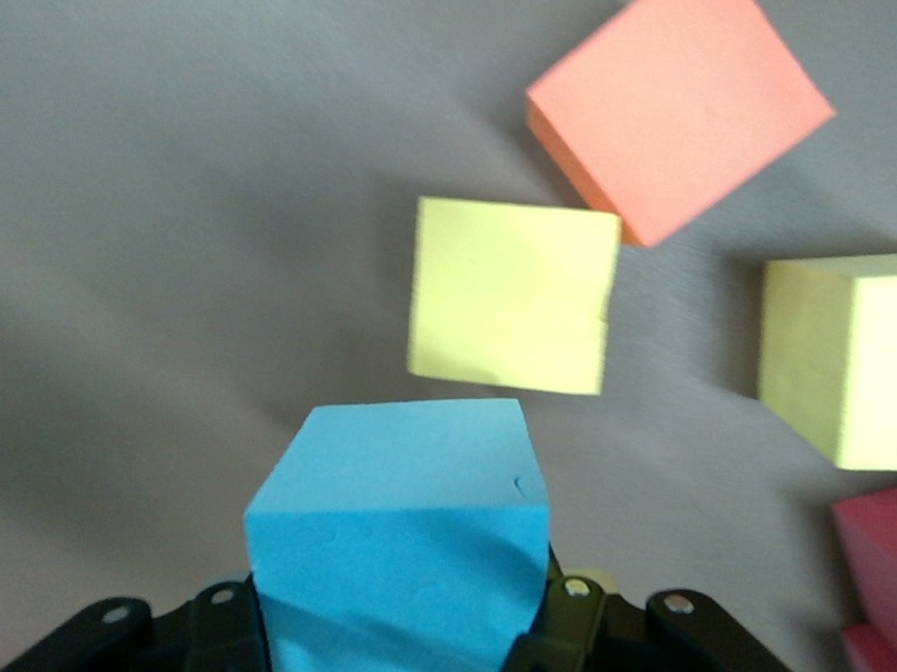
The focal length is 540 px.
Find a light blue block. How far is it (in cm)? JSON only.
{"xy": [397, 524], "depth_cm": 10.3}
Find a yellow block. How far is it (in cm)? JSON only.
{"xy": [512, 279], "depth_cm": 17.1}
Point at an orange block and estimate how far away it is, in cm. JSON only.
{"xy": [687, 94], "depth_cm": 15.1}
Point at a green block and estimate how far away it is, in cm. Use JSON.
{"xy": [830, 308], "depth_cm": 17.2}
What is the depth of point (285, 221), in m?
0.238
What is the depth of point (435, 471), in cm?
11.6
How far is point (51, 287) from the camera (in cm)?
26.1
